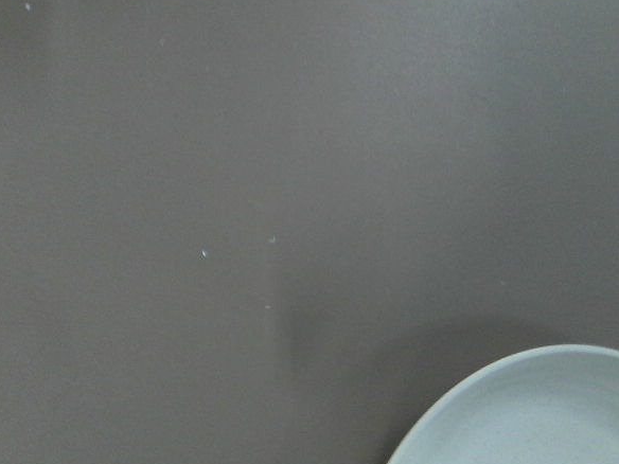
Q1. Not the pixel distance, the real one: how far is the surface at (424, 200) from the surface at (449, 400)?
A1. 9.3 centimetres.

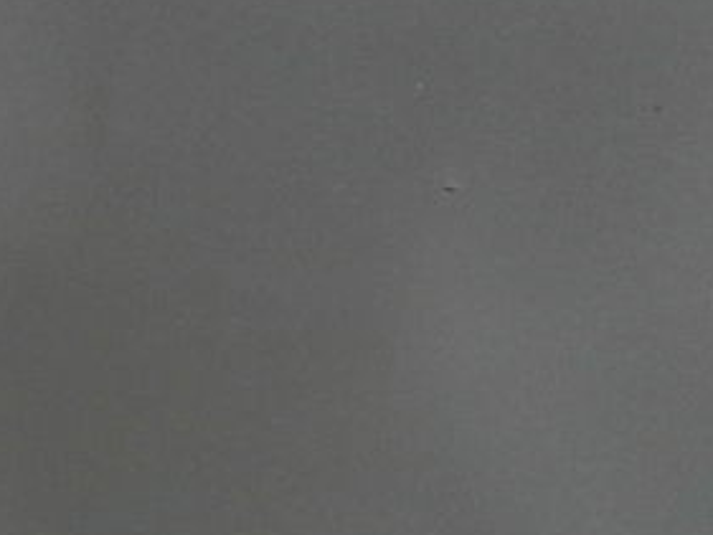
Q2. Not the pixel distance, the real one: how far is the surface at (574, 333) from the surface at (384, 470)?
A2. 6.8 centimetres.

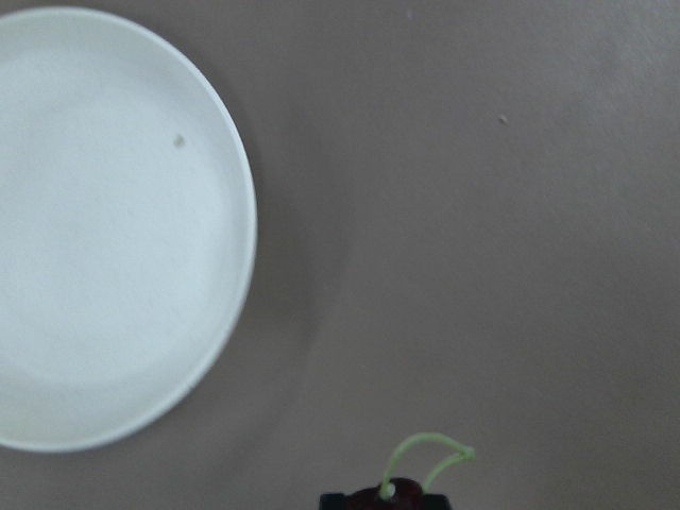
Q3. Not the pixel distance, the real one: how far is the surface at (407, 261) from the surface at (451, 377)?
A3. 5.7 centimetres.

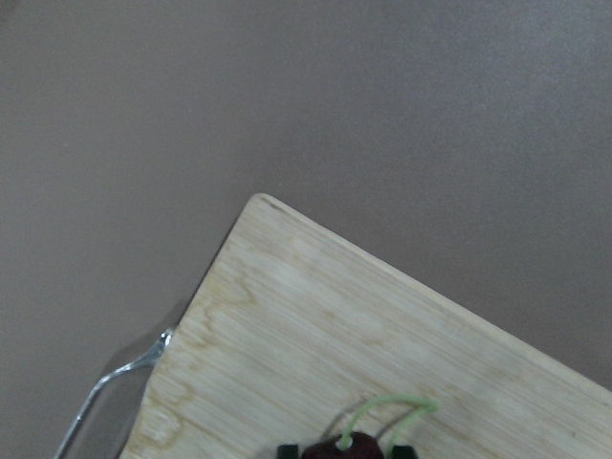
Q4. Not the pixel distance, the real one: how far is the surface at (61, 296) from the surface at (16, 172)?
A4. 5.4 centimetres.

